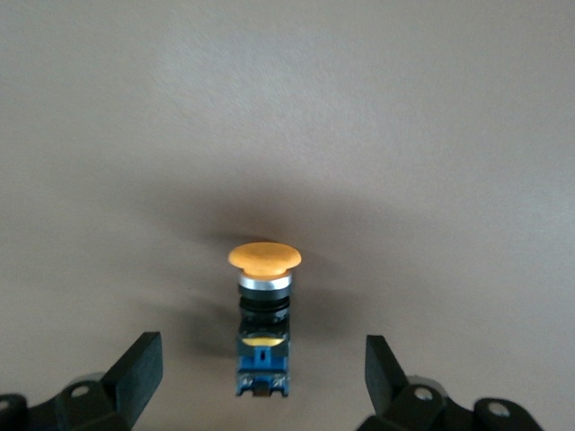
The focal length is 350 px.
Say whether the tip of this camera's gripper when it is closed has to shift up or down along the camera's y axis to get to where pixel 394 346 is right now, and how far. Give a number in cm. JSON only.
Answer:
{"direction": "down", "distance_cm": 2.2}

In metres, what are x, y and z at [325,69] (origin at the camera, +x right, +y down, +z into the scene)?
(0.020, -0.080, 0.188)

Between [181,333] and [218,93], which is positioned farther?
[181,333]

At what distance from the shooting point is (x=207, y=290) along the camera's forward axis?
0.21 metres

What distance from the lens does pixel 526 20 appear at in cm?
18.5

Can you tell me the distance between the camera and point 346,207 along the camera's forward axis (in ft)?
0.67

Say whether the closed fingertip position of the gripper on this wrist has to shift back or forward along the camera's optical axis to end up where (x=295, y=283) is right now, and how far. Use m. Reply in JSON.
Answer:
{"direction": "forward", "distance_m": 0.047}

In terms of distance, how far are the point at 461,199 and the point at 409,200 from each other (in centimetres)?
3.1

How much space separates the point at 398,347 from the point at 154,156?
0.617 feet

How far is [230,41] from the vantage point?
185mm

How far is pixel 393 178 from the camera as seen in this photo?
0.655 ft

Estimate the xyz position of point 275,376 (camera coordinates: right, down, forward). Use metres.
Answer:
(-0.008, 0.085, 0.184)

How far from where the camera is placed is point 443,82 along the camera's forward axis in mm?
190

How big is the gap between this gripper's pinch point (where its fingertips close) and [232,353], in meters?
0.07

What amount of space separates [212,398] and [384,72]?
224 millimetres

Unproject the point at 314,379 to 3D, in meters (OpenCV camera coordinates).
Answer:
(0.016, 0.105, 0.223)

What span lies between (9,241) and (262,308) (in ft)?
0.51

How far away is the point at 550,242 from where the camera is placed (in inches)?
8.21

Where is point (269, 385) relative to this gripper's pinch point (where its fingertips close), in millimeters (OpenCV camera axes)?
(0, 31, 22)

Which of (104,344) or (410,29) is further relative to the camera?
(104,344)

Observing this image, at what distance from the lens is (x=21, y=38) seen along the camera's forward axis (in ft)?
0.60

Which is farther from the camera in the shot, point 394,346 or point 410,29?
point 394,346

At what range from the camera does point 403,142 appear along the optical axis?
19.6 centimetres

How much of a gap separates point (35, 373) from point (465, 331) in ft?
0.90

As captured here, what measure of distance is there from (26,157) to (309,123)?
16.0 cm
